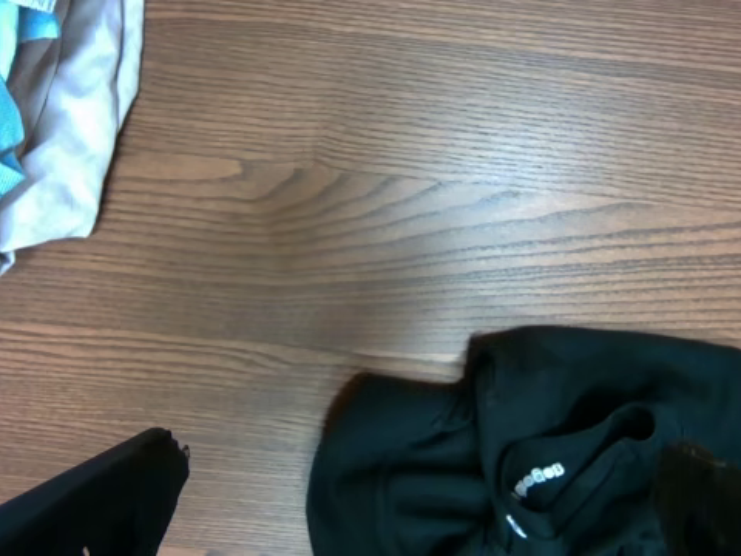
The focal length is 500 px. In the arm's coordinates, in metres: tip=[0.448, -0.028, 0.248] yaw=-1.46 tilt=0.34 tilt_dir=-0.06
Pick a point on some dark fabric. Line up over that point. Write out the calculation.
Dark fabric: at (576, 399)
Where the gripper would land: (394, 283)
Gap right in the image ≈ 0.123 m
Gap up in the image ≈ -0.076 m
Image right, in the arm's axes = (cos(yaw), sin(yaw)) = (cos(-1.46), sin(-1.46)) = (0.111, -0.994)
Image up, in the arm's axes = (-sin(yaw), cos(yaw)) = (0.994, 0.111)
Move = gap right × image right + gap up × image up = 0.123 × (0.111, -0.994) + (-0.076) × (0.994, 0.111) = (-0.062, -0.131) m
Target = tip + move = (0.448, -0.028) + (-0.062, -0.131) = (0.386, -0.159) m
Distance to move = √((-0.062)² + (-0.131)²) = 0.145 m
Lined up already (within 0.02 m)? 0.145 ≥ 0.02, so no
